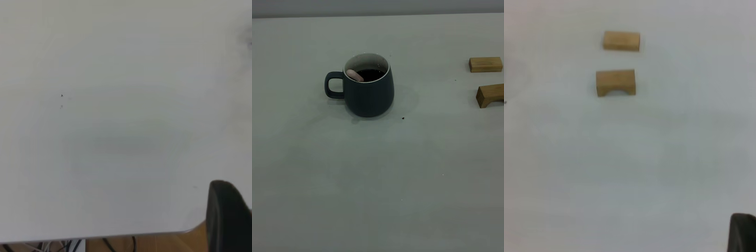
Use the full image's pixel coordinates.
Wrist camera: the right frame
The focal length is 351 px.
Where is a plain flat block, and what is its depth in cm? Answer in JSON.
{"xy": [621, 41], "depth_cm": 64.1}
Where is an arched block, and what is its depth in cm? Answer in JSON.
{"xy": [615, 82], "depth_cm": 57.2}
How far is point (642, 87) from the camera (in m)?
0.605
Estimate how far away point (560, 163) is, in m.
0.535
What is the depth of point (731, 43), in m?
0.656
